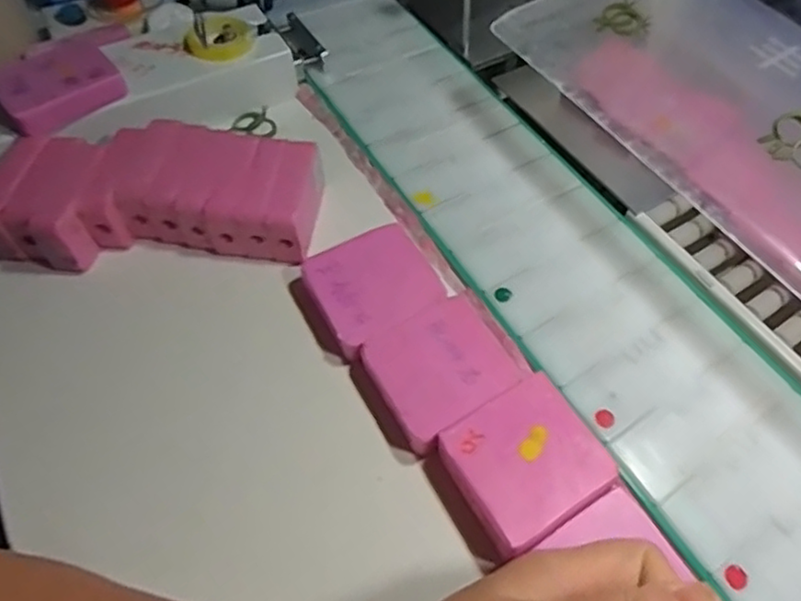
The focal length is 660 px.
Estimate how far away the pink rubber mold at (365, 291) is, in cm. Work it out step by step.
Opposite edges: (321, 315), (420, 251)
Actual span ≈ 7.2 cm
Span in the image = √((420 − 321)² + (315 − 251)²) = 118 px
Depth = focal length × actual span ÷ span in the image = 660 × 7.2 ÷ 118 = 40.3 cm
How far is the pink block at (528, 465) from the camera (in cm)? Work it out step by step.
Opposite edges: (467, 502), (586, 425)
Actual span ≈ 7.2 cm
Span in the image = √((586 − 467)² + (502 − 425)²) = 142 px
Depth = focal length × actual span ÷ span in the image = 660 × 7.2 ÷ 142 = 33.5 cm
